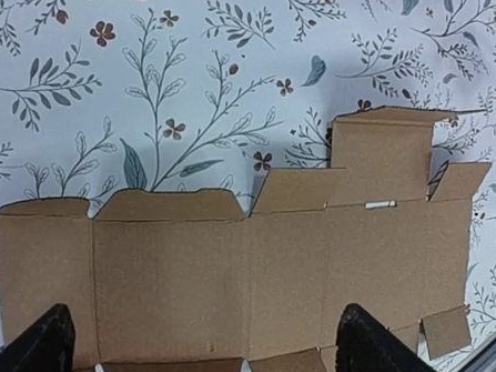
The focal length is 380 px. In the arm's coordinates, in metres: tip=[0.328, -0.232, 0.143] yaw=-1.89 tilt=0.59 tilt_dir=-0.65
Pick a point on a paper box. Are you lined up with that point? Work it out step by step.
Paper box: at (182, 287)
Where the gripper would land: (158, 243)
Offset right in the image ~ 0.015 m
Offset up in the image ~ -0.029 m
Image right, in the arm's axes = (cos(yaw), sin(yaw)) = (cos(-1.89), sin(-1.89)) = (-0.314, -0.949)
Image up, in the arm's axes = (-sin(yaw), cos(yaw)) = (0.949, -0.314)
Move = offset right * image right + offset up * image up = 0.015 * (-0.314, -0.949) + (-0.029) * (0.949, -0.314) = (-0.032, -0.005) m
Goal = tip + move = (0.328, -0.232) + (-0.032, -0.005) = (0.296, -0.237) m
Length of the move = sqrt((-0.032)**2 + (-0.005)**2) = 0.032 m
Lined up (within 0.02 m)? 0.032 >= 0.02, so no
